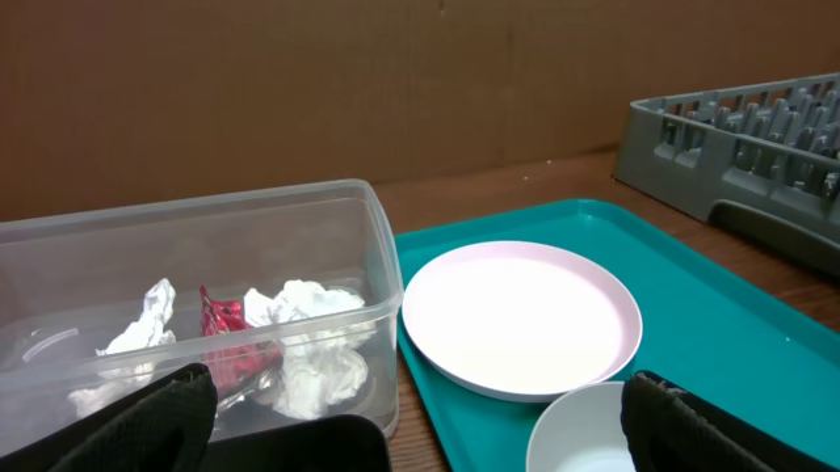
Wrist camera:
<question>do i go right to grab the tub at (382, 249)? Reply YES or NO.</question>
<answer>NO</answer>
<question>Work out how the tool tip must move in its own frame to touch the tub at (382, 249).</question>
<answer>left by 2.4 cm, down by 5.3 cm, forward by 16.7 cm</answer>
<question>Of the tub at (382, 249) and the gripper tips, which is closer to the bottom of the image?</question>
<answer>the gripper tips</answer>
